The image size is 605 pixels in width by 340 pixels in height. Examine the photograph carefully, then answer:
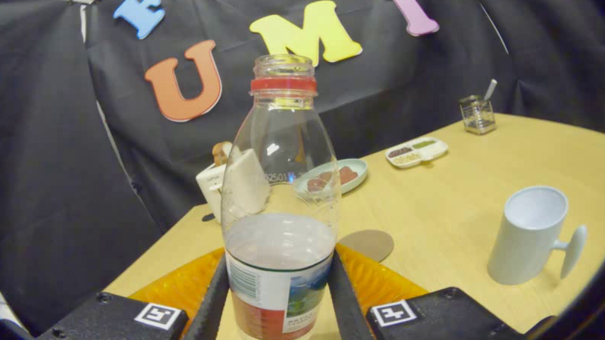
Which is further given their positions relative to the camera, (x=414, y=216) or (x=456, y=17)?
(x=456, y=17)

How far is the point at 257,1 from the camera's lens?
734 millimetres

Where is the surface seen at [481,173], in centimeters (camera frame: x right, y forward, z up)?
(35.6, 40.0, -1.7)

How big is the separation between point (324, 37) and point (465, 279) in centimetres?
87.6

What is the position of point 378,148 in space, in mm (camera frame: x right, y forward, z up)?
(266, 835, 84)

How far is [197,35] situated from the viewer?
75.9 cm

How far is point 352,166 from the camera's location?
0.671 meters

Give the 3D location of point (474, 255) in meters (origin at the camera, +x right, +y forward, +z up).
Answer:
(0.213, 0.232, -0.123)

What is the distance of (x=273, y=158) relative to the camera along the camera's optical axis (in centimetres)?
10.1

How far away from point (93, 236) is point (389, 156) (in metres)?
1.031

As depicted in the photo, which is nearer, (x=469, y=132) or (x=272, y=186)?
(x=272, y=186)

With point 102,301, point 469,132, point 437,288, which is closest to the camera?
point 102,301

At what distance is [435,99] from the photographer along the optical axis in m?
0.796

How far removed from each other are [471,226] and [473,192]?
10.2 centimetres

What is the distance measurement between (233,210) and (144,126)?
0.951 meters

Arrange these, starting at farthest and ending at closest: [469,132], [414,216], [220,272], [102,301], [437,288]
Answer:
[469,132]
[414,216]
[437,288]
[220,272]
[102,301]

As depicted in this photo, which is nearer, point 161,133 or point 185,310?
point 185,310

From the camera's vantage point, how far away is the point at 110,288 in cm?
37.3

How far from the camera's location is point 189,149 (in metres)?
0.847

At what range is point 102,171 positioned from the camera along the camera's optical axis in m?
0.738

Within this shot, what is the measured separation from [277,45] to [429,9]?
674 mm

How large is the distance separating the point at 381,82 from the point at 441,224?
63.7cm

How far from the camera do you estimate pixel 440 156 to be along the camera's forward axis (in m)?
0.547
